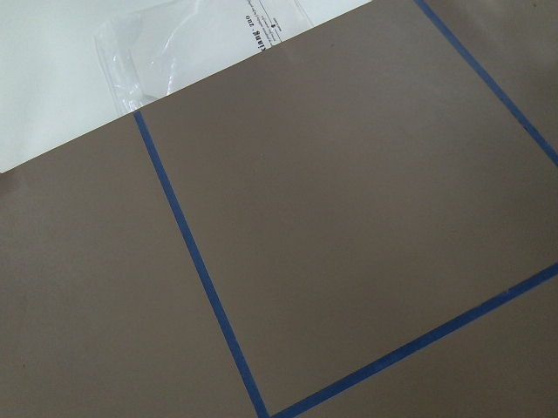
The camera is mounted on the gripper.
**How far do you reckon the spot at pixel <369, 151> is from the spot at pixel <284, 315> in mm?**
roughly 211mm

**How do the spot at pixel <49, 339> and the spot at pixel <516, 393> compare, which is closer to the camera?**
the spot at pixel <516, 393>

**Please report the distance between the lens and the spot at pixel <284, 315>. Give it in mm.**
roughly 415mm

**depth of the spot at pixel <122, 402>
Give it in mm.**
roughly 401mm

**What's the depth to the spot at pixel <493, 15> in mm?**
roughly 522mm

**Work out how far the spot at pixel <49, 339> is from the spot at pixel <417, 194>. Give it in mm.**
roughly 426mm

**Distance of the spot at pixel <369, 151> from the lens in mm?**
roughly 472mm

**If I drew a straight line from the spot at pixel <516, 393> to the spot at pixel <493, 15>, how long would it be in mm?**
roughly 452mm

